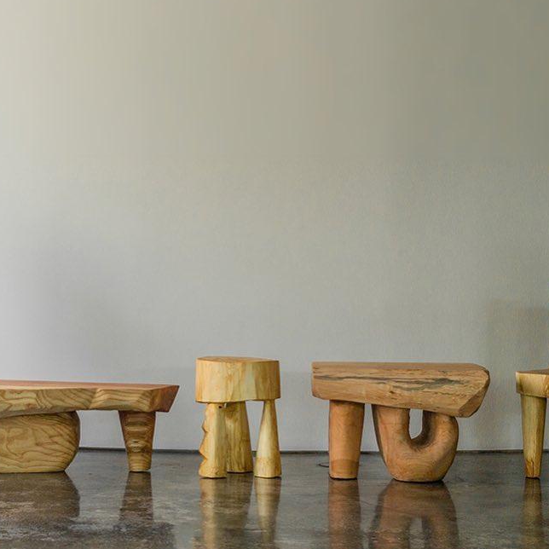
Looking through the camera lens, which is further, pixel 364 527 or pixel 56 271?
pixel 56 271

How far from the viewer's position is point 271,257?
4.48 metres

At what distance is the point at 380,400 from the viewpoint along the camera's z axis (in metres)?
3.81

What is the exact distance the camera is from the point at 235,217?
447 centimetres

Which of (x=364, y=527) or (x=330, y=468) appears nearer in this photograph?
(x=364, y=527)

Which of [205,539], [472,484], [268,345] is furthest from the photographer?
[268,345]

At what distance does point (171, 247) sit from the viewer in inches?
176

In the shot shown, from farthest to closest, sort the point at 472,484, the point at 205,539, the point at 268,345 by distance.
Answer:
the point at 268,345
the point at 472,484
the point at 205,539

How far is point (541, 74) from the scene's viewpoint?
181 inches

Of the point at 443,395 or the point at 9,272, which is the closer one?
the point at 443,395

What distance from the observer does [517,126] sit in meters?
4.58

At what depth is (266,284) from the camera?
447 cm

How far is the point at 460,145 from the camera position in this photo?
179 inches

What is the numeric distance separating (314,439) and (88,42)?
1.87 m

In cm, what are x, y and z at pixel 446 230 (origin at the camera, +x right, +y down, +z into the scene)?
(70, -18, 453)

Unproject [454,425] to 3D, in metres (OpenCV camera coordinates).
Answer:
(0.63, 0.53, 3.84)

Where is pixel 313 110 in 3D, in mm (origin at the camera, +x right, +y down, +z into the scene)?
(158, -669, 4496)

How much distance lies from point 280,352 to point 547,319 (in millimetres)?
1120

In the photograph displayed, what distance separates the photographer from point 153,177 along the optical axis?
448 cm

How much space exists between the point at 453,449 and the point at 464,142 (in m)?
1.38

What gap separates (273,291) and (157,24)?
1.19 metres

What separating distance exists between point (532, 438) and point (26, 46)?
8.30 ft

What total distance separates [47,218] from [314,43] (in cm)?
131
